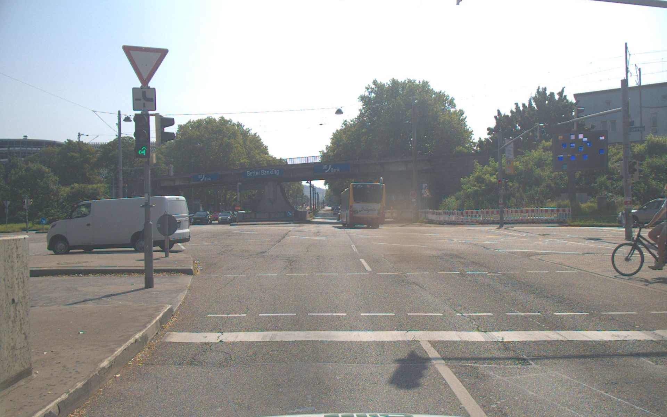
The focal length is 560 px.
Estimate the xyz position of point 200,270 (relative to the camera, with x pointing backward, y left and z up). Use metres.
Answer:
(-13.93, 3.43, -1.54)

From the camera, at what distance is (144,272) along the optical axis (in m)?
12.9

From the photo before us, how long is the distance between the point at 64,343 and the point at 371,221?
1325 inches

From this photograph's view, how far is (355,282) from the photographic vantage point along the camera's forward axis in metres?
11.5

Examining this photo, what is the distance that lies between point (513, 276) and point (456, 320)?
17.2 ft

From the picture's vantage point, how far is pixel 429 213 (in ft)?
166

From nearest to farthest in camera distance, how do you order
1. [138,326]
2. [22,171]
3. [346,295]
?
[138,326] < [346,295] < [22,171]

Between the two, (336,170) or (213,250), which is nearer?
(213,250)

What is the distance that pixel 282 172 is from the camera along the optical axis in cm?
6866

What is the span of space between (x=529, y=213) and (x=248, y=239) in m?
23.7

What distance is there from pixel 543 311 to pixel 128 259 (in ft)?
37.2

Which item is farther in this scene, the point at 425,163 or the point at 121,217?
the point at 425,163

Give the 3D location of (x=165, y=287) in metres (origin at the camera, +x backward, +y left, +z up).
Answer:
(-10.82, 3.34, -1.52)

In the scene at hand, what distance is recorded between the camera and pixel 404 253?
18.3m

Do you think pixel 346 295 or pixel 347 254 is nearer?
pixel 346 295

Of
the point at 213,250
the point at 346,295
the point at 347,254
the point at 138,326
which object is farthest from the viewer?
the point at 213,250

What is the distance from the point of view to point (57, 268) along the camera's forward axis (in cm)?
1333

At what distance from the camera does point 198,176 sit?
252 ft

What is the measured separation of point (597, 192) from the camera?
4273 centimetres

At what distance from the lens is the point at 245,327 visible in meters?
7.16

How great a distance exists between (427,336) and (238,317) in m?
2.77

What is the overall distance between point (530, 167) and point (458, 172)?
9.19m

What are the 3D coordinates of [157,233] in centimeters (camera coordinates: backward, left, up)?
(-1924, 623, -93)
